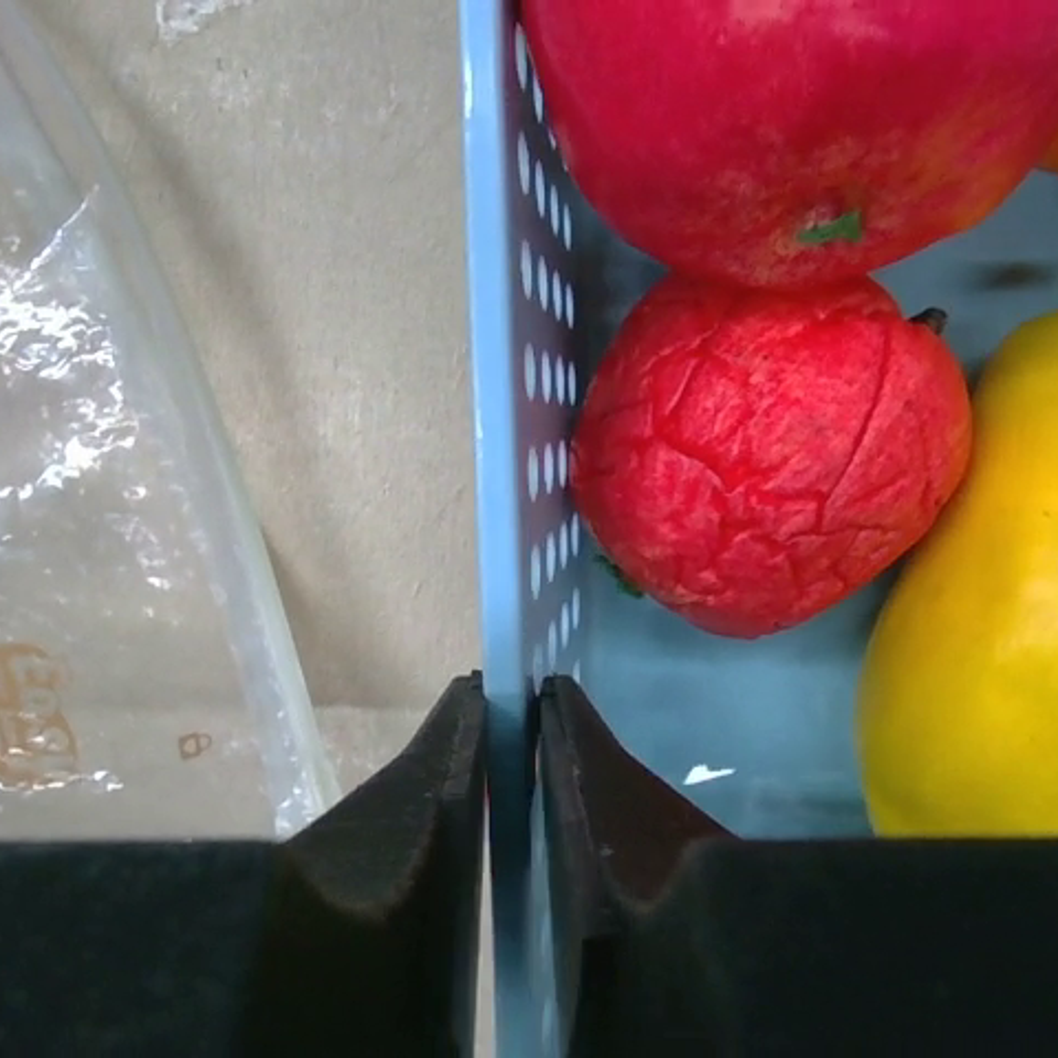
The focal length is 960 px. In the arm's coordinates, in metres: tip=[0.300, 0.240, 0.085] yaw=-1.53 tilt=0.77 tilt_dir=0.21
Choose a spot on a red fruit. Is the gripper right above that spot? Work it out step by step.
Red fruit: pixel (779, 441)
Spot straight below the gripper: (568, 641)
Error right in the image ≈ 0.040 m
Error up in the image ≈ 0.041 m
Image right, in the arm's axes = (cos(yaw), sin(yaw)) = (cos(-1.53), sin(-1.53)) = (0.041, -0.999)
Image up, in the arm's axes = (-sin(yaw), cos(yaw)) = (0.999, 0.041)
Move = error right · image right + error up · image up = 0.040 · (0.041, -0.999) + 0.041 · (0.999, 0.041) = (0.043, -0.038) m
Goal = tip + move = (0.300, 0.240) + (0.043, -0.038) = (0.343, 0.202) m
Length of the move = √(0.043² + (-0.038)²) = 0.057 m
Lined up (within 0.02 m)? 0.057 ≥ 0.02, so no
